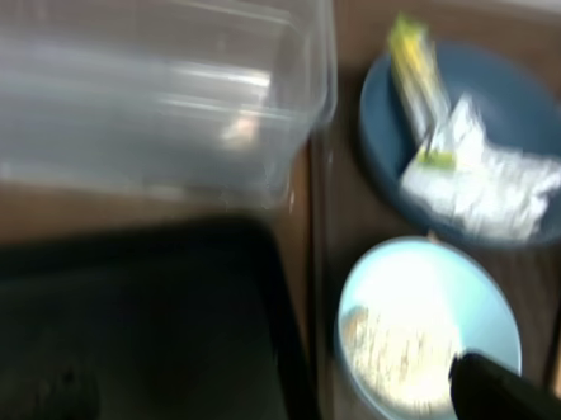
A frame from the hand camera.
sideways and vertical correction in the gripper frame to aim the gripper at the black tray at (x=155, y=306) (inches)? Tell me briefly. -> Move 3.0 inches to the left and 3.6 inches down.
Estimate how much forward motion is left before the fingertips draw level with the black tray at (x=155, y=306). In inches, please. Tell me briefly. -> It's 5.9 inches.
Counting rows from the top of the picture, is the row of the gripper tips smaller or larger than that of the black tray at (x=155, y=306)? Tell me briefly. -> The row number is larger for the gripper tips.
